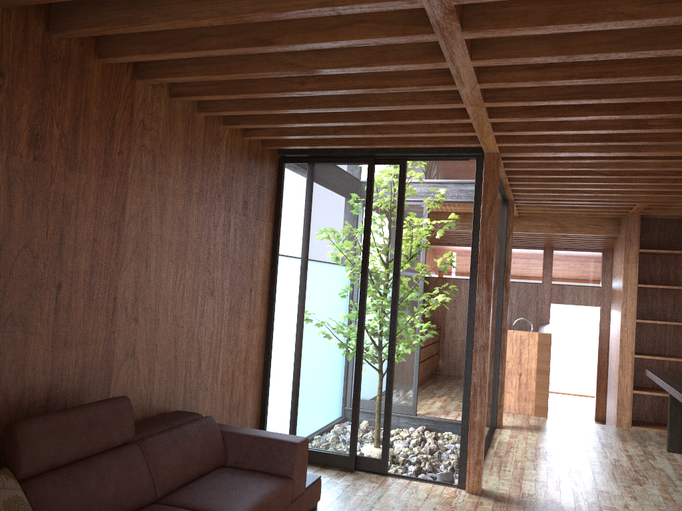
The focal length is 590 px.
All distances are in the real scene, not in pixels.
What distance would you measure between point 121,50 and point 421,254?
412cm

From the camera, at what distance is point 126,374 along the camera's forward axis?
3002 mm

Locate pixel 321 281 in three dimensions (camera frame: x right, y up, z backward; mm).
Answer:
(-218, -170, -4393)

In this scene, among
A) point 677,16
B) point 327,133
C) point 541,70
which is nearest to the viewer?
point 677,16

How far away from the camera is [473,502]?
3.77 meters

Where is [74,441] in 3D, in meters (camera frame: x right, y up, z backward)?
(-1.10, -0.73, -2.36)

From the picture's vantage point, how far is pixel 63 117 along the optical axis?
253 cm

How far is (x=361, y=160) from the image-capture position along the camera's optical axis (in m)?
4.34

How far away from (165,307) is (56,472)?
1.17m

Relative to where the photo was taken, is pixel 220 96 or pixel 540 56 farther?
pixel 220 96

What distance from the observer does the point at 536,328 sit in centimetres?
902

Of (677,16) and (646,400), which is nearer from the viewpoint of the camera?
(677,16)

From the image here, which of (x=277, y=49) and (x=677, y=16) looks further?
(x=277, y=49)

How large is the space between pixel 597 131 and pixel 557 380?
853cm

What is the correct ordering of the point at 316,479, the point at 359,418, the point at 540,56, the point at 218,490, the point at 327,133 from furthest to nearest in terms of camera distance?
the point at 359,418 → the point at 327,133 → the point at 316,479 → the point at 218,490 → the point at 540,56

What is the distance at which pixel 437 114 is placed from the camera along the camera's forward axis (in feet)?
10.9

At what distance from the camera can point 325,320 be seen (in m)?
4.36

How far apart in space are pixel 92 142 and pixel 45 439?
1306 millimetres

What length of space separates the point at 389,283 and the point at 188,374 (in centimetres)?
155

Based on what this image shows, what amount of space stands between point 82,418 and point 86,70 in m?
1.52

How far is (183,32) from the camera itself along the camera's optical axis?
8.41ft

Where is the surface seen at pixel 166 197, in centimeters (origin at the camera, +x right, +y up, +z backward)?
(-101, 34, -324)

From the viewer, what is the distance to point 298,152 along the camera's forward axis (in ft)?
14.7
